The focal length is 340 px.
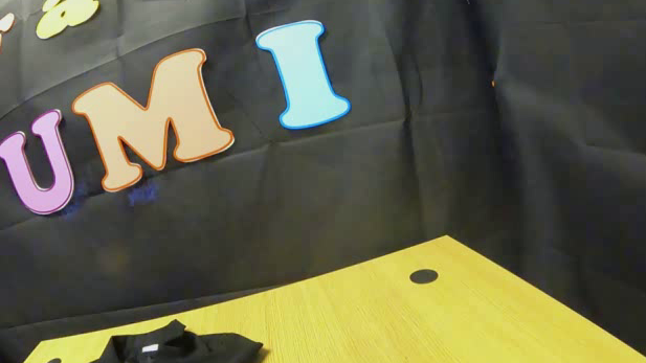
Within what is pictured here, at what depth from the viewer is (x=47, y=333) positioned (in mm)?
689

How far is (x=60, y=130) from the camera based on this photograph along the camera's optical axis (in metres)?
0.70

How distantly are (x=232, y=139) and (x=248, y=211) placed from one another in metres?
0.19

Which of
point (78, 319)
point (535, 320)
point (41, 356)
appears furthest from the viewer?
point (78, 319)

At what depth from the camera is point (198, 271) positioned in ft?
2.56

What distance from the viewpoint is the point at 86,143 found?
719mm

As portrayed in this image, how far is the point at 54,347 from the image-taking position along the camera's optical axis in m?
0.53

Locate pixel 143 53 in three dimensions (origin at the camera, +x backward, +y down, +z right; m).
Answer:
(-0.722, -0.389, -0.422)

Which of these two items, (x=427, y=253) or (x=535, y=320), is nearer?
(x=535, y=320)

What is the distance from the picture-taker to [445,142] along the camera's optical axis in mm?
805

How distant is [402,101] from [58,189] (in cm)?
89.8

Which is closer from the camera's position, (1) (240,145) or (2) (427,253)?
(2) (427,253)

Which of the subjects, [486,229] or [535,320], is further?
[486,229]

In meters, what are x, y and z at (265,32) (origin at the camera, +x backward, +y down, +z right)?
(-0.749, -0.411, -0.127)

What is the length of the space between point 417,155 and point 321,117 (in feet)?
0.79

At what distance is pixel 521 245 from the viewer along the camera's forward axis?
2.737 ft

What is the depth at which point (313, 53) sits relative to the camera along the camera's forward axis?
76.2 cm

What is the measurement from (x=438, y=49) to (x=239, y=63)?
1.559ft

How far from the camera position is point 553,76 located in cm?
64.7

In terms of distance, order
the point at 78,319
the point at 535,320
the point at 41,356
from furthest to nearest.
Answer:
the point at 78,319, the point at 41,356, the point at 535,320

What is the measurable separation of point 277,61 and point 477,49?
51.1cm

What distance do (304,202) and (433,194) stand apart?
31.2 cm

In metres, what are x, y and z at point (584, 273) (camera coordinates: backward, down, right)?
(-0.651, 0.205, 0.658)
